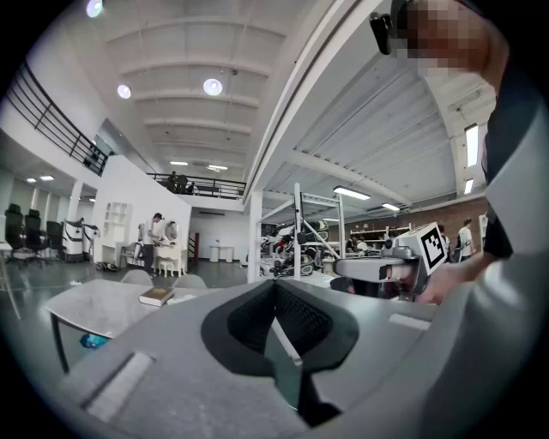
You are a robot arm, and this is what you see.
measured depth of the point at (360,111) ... 1.207 m
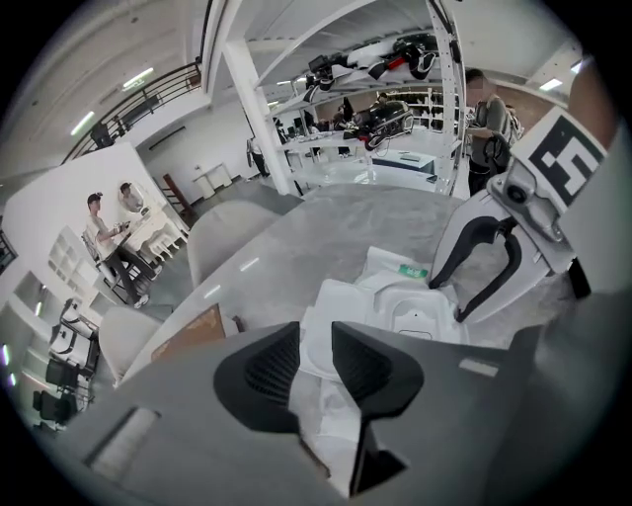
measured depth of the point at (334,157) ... 2.302 m
